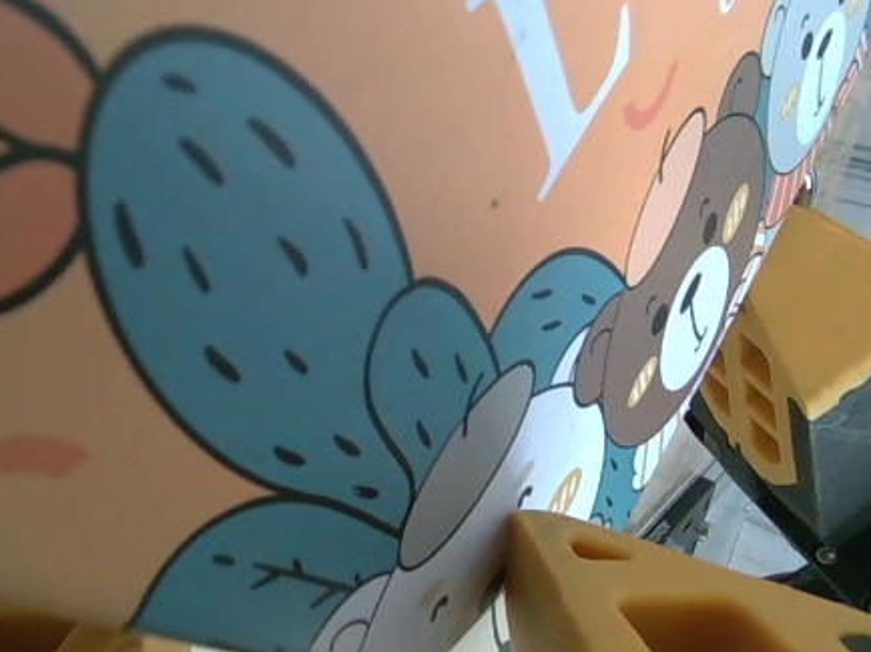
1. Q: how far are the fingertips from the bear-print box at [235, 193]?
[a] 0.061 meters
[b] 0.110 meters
[a] 0.061 meters
